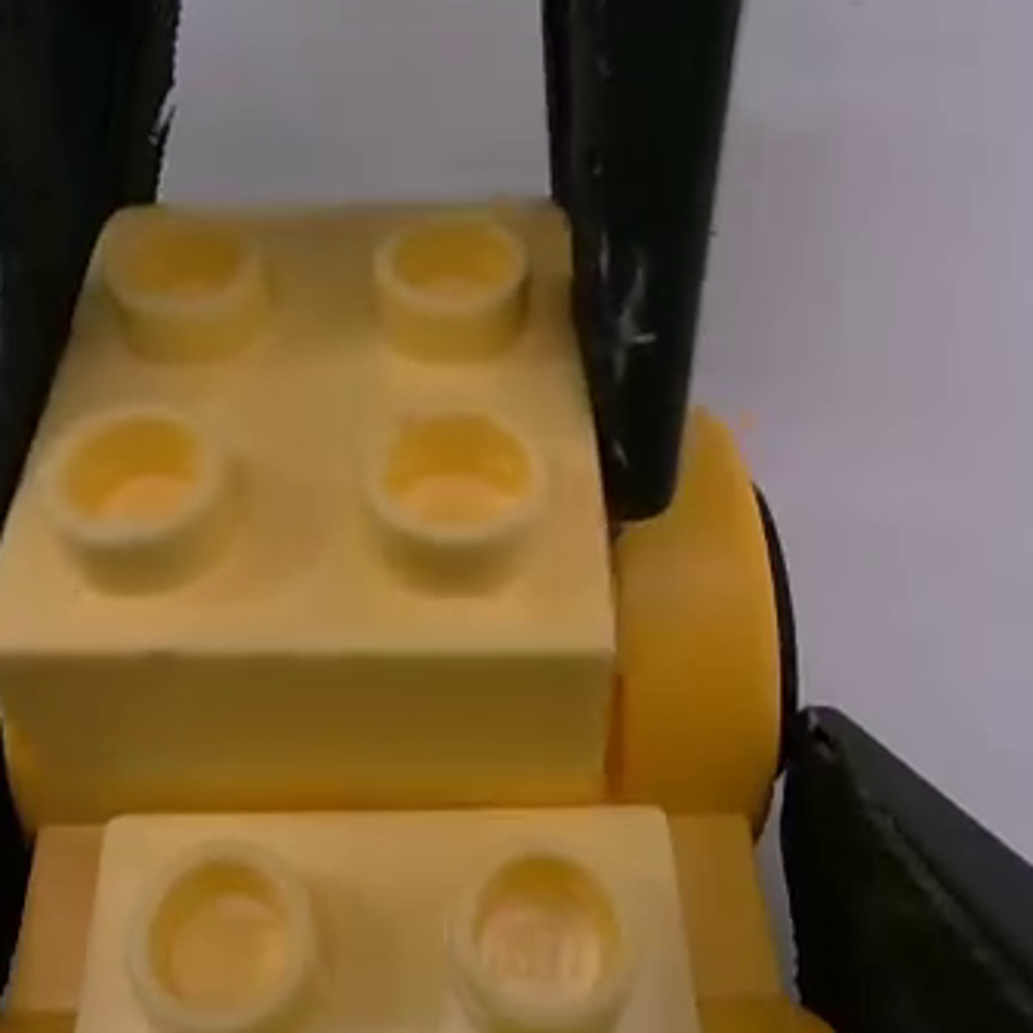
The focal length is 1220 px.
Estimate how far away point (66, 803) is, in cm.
7.2
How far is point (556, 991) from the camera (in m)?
0.061
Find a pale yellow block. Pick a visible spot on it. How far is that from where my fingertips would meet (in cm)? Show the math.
Where the fingertips would meet: pixel (407, 787), depth ≈ 9.5 cm
Pale yellow block: pixel (501, 932), depth ≈ 6.4 cm
Forward = object depth - fingertip depth = 6.4 - 9.5 = -3.1 cm
Right of the fingertips ≈ 0.5 cm
Down from the fingertips ≈ -0.4 cm
Straight-line distance = √(forward² + right² + down²) = √((-3.1)² + 0.5² + (-0.4)²) = 3.2 cm
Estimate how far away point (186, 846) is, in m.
0.066
